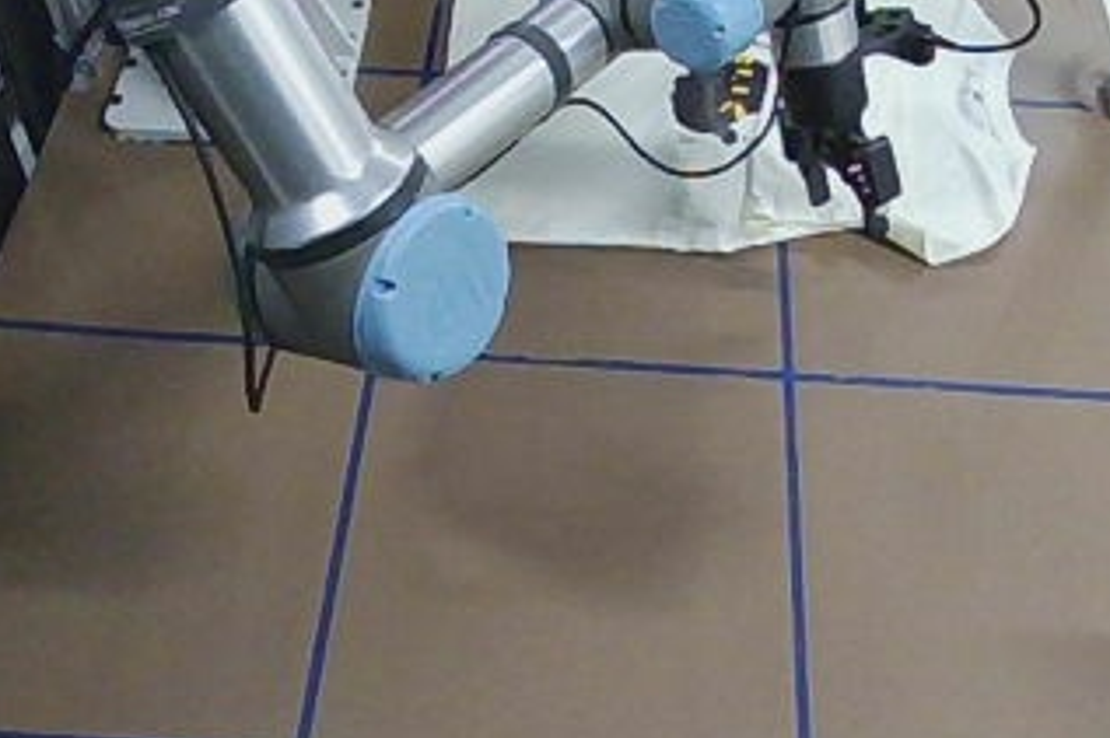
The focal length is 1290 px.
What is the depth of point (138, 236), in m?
1.339
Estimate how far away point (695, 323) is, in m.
1.274
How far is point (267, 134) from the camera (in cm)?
71.6
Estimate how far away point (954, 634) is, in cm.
108.7
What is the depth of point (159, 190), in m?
1.372
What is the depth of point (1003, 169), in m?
1.391
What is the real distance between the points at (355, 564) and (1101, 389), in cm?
71.6
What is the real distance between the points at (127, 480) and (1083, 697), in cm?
84.0
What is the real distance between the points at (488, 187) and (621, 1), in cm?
36.0
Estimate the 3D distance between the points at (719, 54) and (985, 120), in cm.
57.3
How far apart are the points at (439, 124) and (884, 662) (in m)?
0.563
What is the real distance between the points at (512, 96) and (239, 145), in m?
0.328
